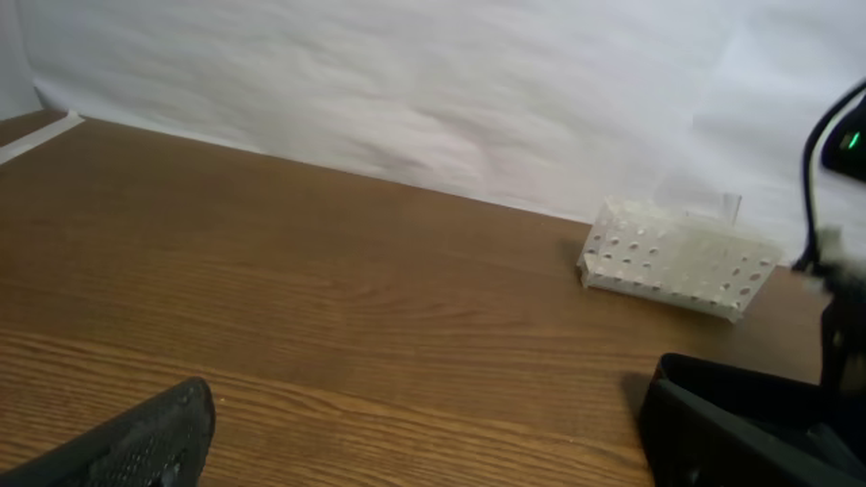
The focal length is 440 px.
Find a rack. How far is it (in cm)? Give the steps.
Position in the image: (675, 257)
Edge pixels: (587, 235), (766, 279)
Size in the image = √((766 − 587)² + (279 − 235)²) = 184 px
Real size ≈ 18.8 cm
Distance from the camera = focal length × real size / size in the image = 440 × 18.8 / 184 = 45.0 cm
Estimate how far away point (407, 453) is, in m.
0.276
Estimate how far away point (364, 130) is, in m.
0.607
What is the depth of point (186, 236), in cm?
43.0
